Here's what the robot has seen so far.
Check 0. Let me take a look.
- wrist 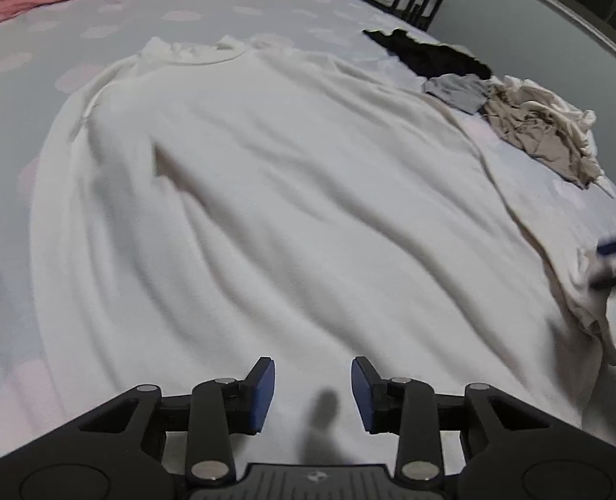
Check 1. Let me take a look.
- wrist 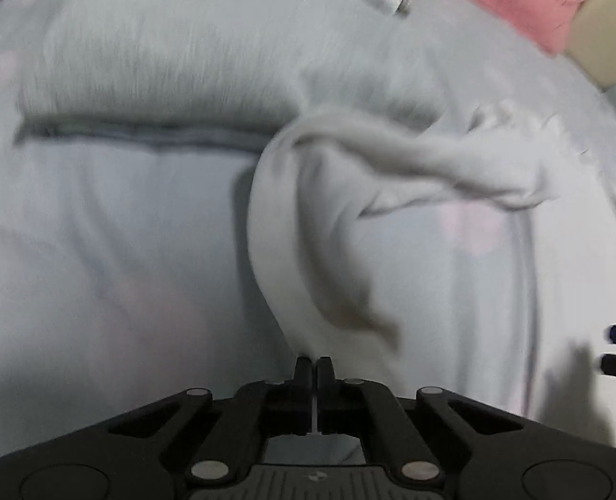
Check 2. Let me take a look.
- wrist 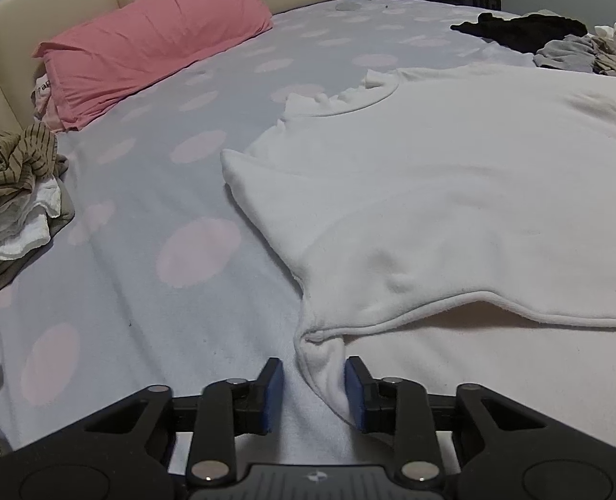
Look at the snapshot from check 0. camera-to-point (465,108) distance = 50 cm
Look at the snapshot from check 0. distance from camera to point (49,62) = 34 cm
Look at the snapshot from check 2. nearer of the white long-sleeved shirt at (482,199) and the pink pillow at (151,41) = the white long-sleeved shirt
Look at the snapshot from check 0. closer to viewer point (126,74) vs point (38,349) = point (38,349)
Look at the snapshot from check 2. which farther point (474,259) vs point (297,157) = point (297,157)
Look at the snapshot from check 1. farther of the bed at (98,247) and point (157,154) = point (157,154)
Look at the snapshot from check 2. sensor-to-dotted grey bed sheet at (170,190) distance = 31 cm
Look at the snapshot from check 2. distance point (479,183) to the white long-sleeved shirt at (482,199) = 2 cm
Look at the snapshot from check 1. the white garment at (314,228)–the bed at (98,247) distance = 11 cm
